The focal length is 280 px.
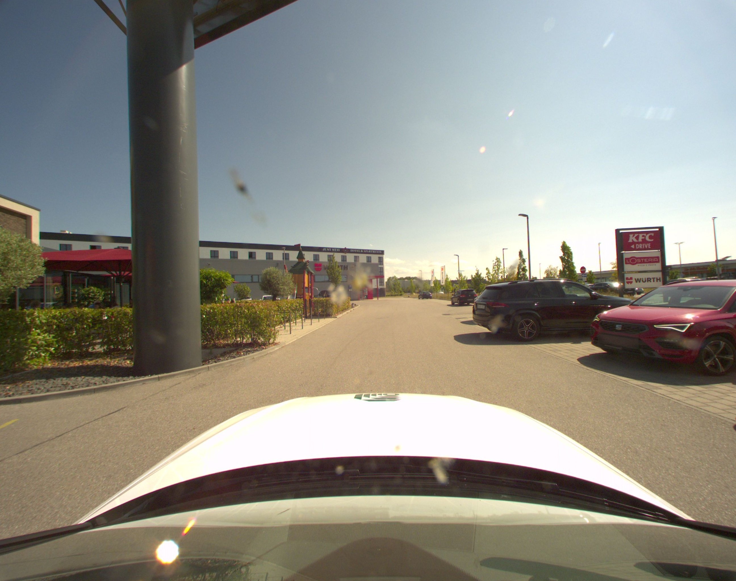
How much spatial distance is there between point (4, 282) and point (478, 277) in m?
41.7

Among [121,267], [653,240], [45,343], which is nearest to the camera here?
[45,343]

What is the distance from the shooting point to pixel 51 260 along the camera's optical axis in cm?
686

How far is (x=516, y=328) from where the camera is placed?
791 cm

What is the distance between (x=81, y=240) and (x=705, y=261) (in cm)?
14562

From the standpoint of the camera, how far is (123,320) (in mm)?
6852

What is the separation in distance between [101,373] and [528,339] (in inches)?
401

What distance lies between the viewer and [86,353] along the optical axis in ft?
22.0

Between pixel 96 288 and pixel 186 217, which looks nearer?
pixel 186 217

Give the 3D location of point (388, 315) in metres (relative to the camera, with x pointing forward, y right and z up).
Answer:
(17.16, 0.97, -1.63)

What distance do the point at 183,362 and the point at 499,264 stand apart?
33.6 meters

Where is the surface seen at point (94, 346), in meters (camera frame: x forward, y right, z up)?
(6.93, -7.01, -1.42)

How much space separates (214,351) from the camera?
7294mm

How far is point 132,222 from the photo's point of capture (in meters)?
5.59

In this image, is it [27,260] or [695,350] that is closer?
[695,350]

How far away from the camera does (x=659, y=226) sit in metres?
15.4

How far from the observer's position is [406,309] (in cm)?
2161

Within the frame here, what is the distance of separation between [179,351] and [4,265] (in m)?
4.55

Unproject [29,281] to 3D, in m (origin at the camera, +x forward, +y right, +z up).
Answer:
(6.25, -7.79, 0.16)

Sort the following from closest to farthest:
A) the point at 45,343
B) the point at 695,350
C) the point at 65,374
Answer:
the point at 695,350
the point at 65,374
the point at 45,343

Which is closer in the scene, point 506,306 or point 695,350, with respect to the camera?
point 695,350

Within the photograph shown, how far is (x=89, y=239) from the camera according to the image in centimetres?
5439

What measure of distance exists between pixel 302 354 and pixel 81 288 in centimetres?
1478
